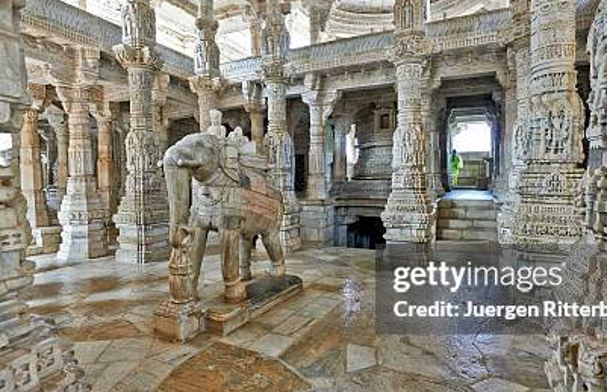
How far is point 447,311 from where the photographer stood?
462cm

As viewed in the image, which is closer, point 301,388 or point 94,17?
point 301,388

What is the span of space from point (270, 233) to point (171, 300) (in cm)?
163

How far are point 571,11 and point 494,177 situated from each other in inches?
370

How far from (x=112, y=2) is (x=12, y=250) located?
15.9 meters

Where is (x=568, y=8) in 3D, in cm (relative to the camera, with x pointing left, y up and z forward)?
(-321, 229, 423)

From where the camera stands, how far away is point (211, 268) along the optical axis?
679 centimetres

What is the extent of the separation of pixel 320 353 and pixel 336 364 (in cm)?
25

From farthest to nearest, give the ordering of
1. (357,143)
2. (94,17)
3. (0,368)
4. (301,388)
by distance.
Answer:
(357,143), (94,17), (301,388), (0,368)

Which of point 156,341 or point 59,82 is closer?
point 156,341

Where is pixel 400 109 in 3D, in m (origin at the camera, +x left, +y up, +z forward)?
(-1.95, 1.76, 7.01)

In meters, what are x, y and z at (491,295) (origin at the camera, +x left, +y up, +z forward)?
(-2.81, -1.50, 5.29)

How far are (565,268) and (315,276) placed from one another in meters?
4.15

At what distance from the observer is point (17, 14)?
179cm

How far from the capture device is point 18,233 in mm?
1671

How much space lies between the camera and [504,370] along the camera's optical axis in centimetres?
321

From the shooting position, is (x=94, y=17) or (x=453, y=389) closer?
(x=453, y=389)

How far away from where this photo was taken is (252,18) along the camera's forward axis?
505 inches

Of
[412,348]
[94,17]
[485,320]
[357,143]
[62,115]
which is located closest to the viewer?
[412,348]

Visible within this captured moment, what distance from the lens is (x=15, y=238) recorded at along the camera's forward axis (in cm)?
166

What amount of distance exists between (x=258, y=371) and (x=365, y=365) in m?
0.99

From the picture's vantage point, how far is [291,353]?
3456 millimetres

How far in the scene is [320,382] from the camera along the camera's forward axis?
9.71 ft
